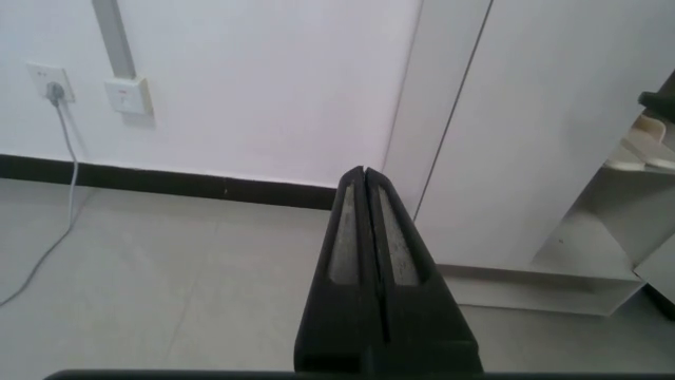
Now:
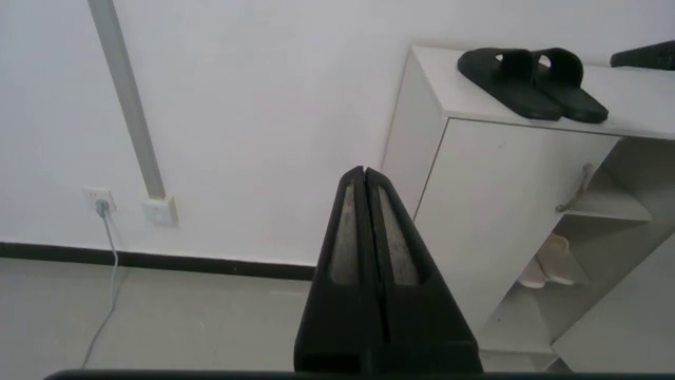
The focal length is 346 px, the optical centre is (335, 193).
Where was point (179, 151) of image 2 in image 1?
[151, 1]
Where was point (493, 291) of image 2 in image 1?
[576, 160]
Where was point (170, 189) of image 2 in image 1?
[141, 67]
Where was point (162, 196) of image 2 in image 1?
[132, 76]
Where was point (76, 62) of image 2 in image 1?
out of view
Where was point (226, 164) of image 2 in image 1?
[212, 23]
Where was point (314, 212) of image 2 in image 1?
[325, 103]
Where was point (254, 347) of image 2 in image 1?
[247, 277]
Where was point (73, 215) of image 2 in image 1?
[19, 107]
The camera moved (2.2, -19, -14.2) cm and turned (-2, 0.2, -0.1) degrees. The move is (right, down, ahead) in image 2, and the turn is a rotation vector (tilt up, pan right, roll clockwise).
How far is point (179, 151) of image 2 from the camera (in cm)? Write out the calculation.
Match in image 1: (151, 1)
Lens distortion: small
Without the rotation = (151, 1) rotated by (2, -0.2, 0.1) degrees = (146, -16)
Parallax in y = -16 - 151 = -167 px
Pixels from centre = -16 - 193 = -209 px
Depth = (focal length * move down - pixels from centre * move ahead) / parallax = (346 * (-19) - (-209) * (-14.2)) / (-167) = (-6574 - 2967.8) / (-167) = -9541.8 / (-167) = 57.1 cm
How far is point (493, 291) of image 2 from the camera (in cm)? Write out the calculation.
Match in image 1: (576, 160)
Lens distortion: small
Without the rotation = (576, 160) rotated by (2, -0.2, 0.1) degrees = (575, 148)
Parallax in y = 148 - 291 = -143 px
Pixels from centre = 148 - 193 = -45 px
Depth = (focal length * move down - pixels from centre * move ahead) / parallax = (346 * (-19) - (-45) * (-14.2)) / (-143) = (-6574 - 639) / (-143) = -7213 / (-143) = 50.4 cm
